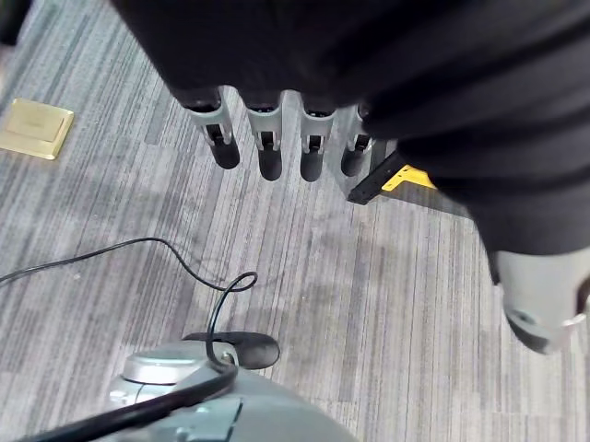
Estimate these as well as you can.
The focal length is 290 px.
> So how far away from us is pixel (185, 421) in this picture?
about 5.9 inches
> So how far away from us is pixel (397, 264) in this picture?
about 27.6 inches
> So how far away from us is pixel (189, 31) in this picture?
about 2.7 inches
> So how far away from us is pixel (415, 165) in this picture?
about 3.1 inches
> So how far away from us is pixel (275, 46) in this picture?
about 2.6 inches
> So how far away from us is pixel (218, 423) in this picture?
about 6.0 inches
